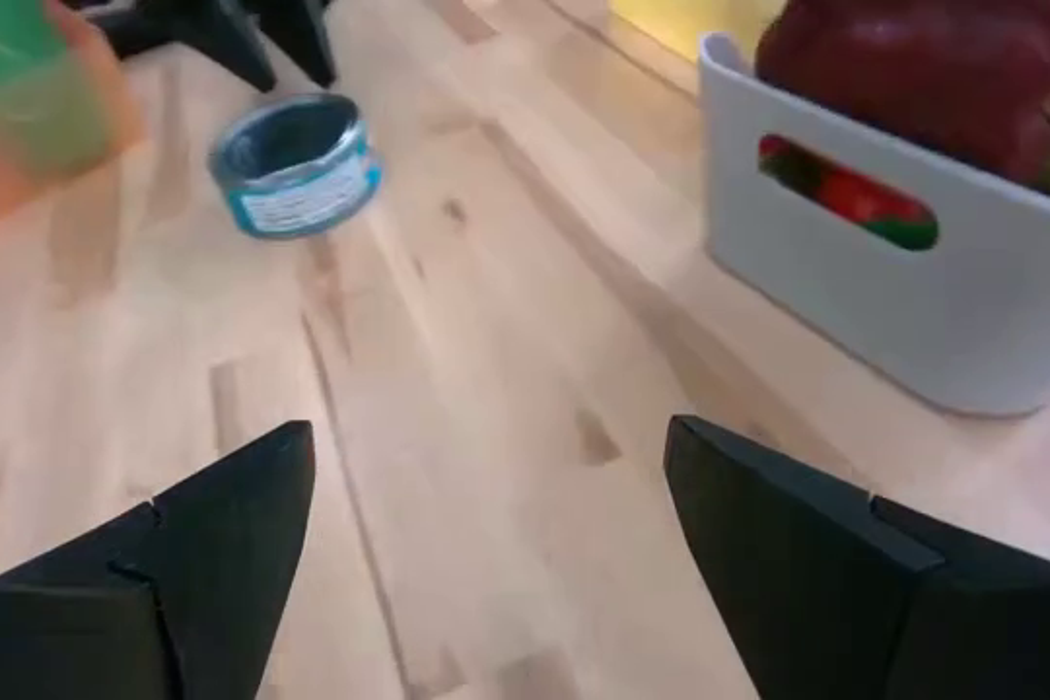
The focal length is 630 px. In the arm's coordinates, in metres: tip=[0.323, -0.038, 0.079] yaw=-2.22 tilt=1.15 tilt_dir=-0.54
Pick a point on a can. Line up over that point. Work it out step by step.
Can: pixel (292, 166)
Where the gripper would land: (564, 638)
Error right in the picture ≈ -0.098 m
Error up in the picture ≈ 0.214 m
Picture right, in the arm's axes = (cos(yaw), sin(yaw)) = (cos(-2.22), sin(-2.22)) = (-0.605, -0.797)
Picture up, in the arm's axes = (-sin(yaw), cos(yaw)) = (0.797, -0.605)
Move = error right × picture right + error up × picture up = -0.098 × (-0.605, -0.797) + 0.214 × (0.797, -0.605) = (0.230, -0.051) m
New position = tip + move = (0.323, -0.038) + (0.230, -0.051) = (0.553, -0.089) m
Length of the move = √(0.230² + (-0.051)²) = 0.236 m
Lined up already (within 0.02 m)? 0.236 ≥ 0.02, so no
